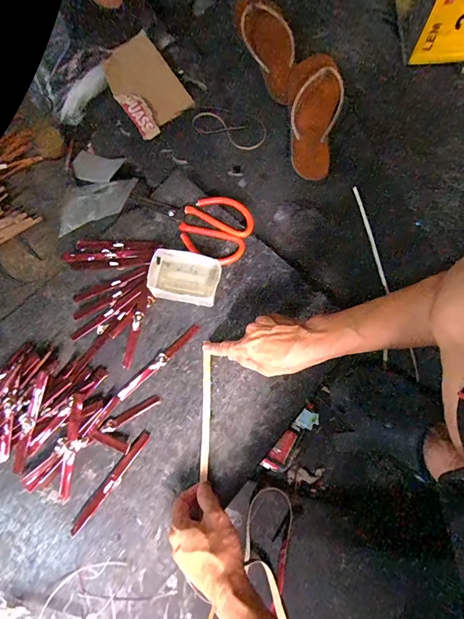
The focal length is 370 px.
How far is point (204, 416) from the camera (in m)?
0.522
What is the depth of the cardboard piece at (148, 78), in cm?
67.8
